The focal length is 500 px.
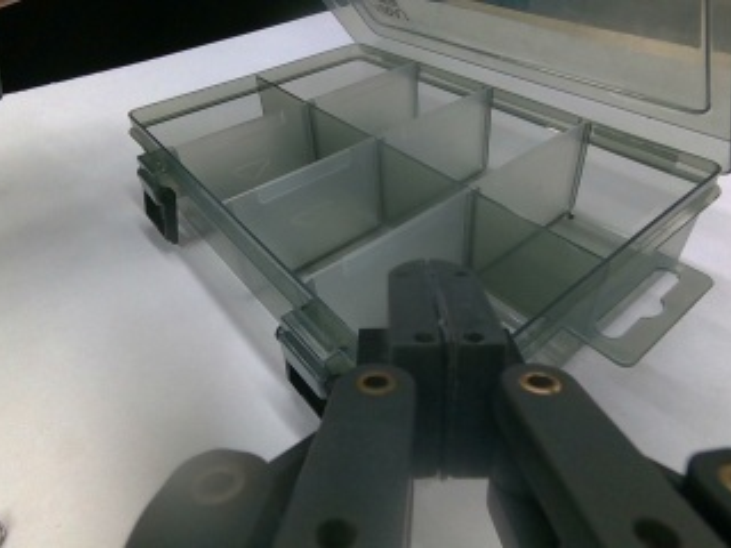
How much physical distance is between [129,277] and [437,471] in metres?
0.166

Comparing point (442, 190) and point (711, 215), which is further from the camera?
point (711, 215)

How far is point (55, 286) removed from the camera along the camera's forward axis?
0.667 feet

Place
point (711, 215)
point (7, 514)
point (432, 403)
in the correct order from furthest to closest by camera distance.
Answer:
point (711, 215)
point (7, 514)
point (432, 403)

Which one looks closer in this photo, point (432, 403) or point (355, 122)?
point (432, 403)

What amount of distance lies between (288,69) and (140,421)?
0.608 feet

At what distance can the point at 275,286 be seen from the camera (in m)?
0.136

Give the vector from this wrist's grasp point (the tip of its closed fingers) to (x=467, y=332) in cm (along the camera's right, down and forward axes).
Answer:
(0.3, 0.3, -3.2)

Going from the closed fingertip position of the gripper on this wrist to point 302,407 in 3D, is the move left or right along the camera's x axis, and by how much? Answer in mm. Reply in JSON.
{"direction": "left", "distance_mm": 31}

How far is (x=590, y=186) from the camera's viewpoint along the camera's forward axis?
0.192 m

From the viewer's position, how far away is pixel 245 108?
0.246m

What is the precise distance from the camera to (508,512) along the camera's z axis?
69 mm

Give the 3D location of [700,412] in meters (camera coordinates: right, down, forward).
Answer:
(0.094, 0.039, 0.135)

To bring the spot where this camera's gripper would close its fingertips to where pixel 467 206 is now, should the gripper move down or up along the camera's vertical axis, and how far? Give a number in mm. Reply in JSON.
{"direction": "up", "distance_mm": 28}

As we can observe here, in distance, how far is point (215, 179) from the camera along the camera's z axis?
0.678ft

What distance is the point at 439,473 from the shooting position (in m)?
0.080

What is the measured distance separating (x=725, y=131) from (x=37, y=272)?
0.254 metres

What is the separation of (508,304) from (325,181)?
0.253 ft

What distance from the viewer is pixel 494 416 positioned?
0.235 ft

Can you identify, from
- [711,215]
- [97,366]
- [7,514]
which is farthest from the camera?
[711,215]

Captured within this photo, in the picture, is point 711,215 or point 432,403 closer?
point 432,403

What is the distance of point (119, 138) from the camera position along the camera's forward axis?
30.5 centimetres

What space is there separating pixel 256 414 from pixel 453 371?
3.52 inches

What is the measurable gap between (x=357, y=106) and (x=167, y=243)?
0.106 metres

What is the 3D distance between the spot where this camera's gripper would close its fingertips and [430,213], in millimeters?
41

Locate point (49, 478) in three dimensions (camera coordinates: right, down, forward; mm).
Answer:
(-87, 57, 140)

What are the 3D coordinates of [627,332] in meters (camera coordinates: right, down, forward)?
(0.085, 0.019, 0.158)
